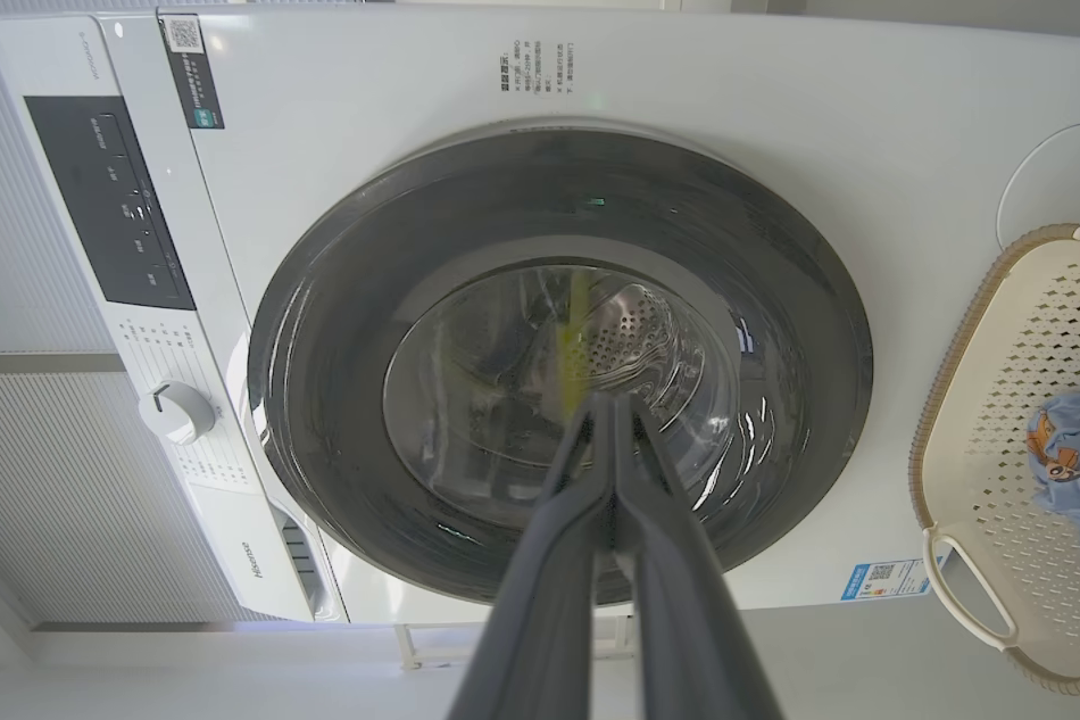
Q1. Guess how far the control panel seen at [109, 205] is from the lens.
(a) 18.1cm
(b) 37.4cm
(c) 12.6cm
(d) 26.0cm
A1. (b) 37.4cm

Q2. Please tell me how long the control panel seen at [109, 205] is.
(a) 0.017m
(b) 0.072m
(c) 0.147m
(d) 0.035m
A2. (c) 0.147m

